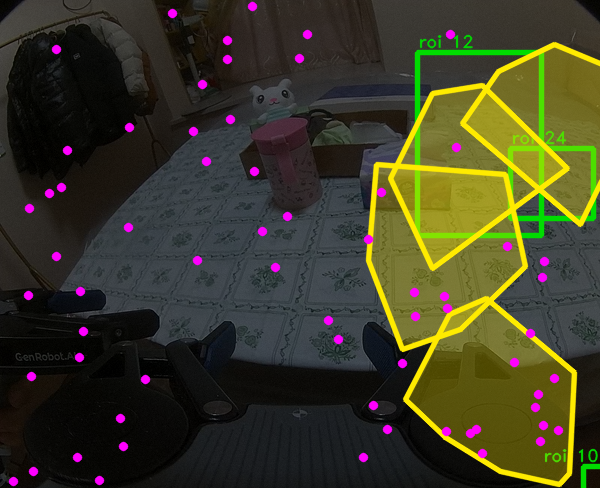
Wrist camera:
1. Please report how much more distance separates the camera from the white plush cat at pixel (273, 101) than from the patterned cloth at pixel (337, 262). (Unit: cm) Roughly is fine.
35
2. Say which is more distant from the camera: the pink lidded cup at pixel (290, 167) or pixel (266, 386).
pink lidded cup at pixel (290, 167)
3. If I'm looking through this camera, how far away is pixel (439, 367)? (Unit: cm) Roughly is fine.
9
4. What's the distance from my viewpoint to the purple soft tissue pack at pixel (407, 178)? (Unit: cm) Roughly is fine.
36
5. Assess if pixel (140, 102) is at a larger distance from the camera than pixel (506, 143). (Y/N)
Y
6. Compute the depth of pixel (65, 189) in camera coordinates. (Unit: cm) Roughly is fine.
108
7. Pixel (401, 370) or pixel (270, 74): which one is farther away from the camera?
pixel (270, 74)
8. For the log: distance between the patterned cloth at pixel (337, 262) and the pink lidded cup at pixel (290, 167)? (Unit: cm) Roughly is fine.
16
